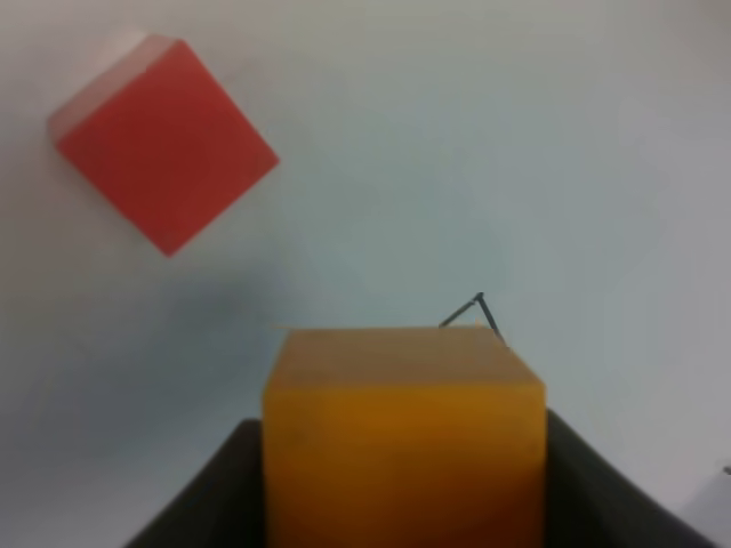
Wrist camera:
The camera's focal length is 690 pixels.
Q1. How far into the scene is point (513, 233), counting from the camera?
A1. 29.2 cm

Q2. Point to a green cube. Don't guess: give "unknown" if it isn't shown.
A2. unknown

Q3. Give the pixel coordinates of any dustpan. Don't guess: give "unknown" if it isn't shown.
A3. unknown

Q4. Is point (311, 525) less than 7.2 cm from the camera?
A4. no

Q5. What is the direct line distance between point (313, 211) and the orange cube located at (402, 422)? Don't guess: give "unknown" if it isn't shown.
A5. 15.6 cm

